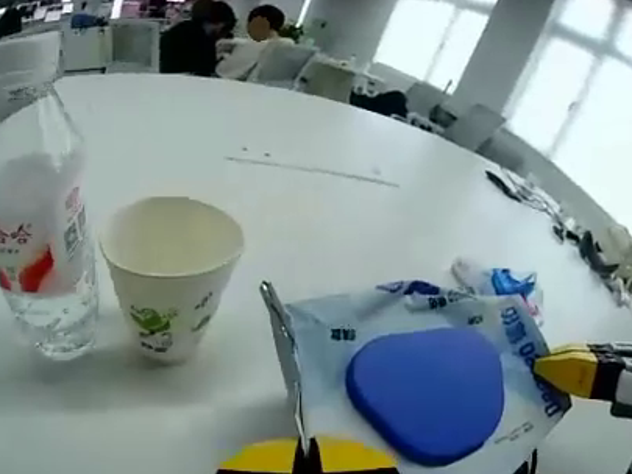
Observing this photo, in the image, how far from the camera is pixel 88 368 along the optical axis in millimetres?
153

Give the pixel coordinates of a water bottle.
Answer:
[38, 233]

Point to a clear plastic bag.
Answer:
(389, 321)

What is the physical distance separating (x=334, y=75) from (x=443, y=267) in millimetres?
3129

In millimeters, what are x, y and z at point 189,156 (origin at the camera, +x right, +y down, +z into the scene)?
(-164, -112, 408)

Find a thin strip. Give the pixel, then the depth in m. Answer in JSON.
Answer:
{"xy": [311, 166], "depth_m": 0.497}

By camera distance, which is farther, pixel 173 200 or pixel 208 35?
pixel 208 35

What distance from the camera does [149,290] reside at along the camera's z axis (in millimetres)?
135

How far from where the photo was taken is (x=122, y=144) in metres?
0.392

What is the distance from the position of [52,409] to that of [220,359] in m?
0.116

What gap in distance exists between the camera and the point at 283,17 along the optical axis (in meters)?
1.770

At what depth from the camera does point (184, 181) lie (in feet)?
1.166

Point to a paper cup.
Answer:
(170, 273)

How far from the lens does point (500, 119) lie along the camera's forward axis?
5.791ft

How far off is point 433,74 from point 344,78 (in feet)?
3.506

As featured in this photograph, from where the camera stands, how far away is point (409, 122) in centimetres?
228.8

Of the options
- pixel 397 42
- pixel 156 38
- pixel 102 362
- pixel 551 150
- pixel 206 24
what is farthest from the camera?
pixel 397 42

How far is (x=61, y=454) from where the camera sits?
0.106m

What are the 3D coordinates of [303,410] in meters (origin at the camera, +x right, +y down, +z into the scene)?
(-0.004, 0.069, 0.118)

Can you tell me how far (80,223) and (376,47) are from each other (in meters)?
4.855

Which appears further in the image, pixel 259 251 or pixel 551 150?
pixel 551 150
